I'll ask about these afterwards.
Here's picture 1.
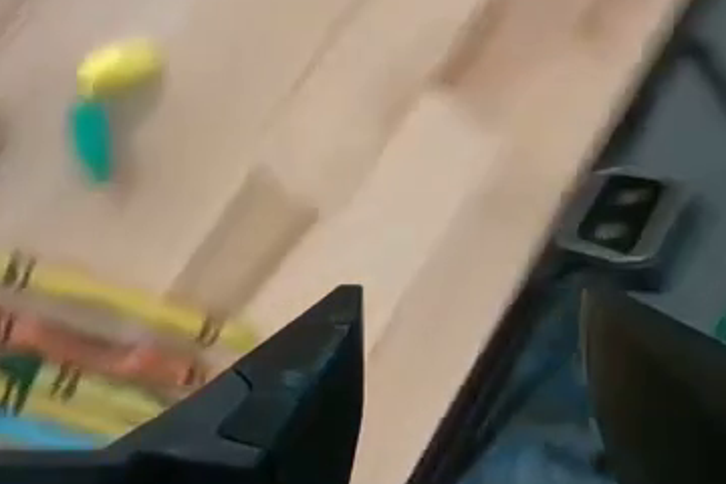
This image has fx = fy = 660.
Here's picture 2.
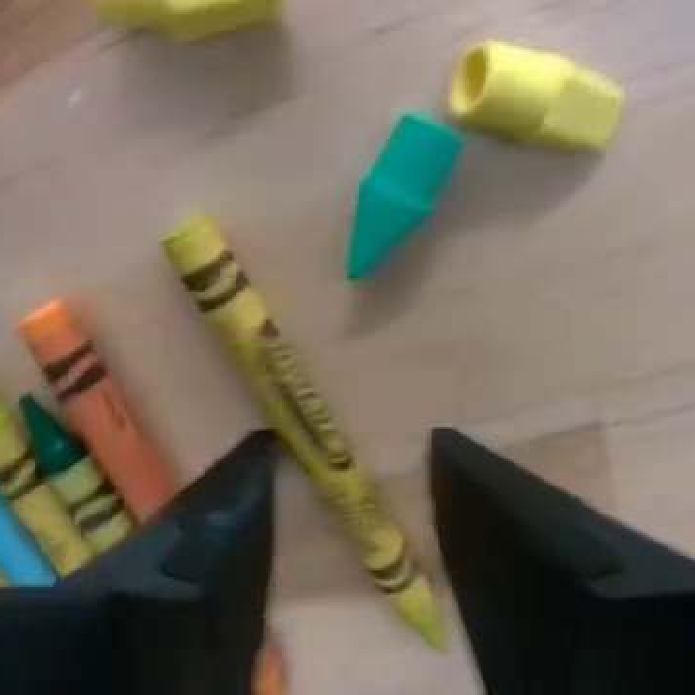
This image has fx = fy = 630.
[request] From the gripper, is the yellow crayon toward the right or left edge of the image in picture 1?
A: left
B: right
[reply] A
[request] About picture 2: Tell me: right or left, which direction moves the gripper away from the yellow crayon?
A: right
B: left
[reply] A
